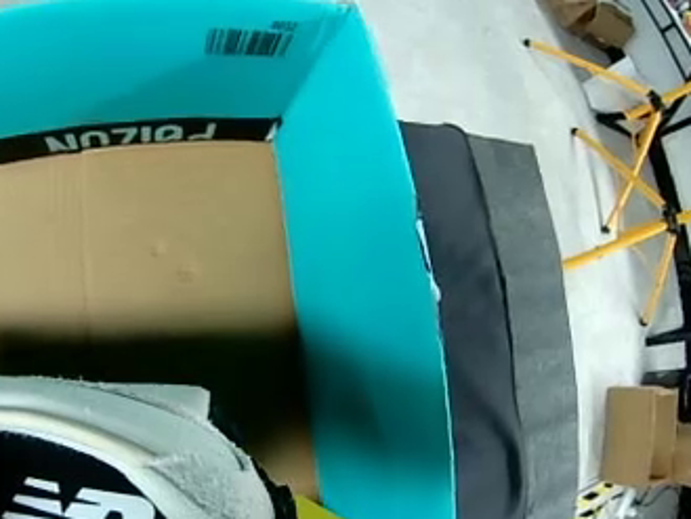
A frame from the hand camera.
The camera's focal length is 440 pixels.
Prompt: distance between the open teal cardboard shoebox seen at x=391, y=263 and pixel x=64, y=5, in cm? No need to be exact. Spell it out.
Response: Eighteen centimetres.

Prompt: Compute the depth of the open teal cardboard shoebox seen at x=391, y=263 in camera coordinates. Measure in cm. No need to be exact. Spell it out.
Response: Eighteen centimetres.

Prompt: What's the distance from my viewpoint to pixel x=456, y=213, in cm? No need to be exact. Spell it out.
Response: Thirty-eight centimetres.

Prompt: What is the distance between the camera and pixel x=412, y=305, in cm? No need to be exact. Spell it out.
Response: Seventeen centimetres.

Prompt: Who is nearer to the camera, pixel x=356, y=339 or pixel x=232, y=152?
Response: Pixel x=356, y=339.

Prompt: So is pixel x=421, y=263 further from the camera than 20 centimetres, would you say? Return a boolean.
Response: False

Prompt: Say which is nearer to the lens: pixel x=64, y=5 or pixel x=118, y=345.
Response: Pixel x=64, y=5.

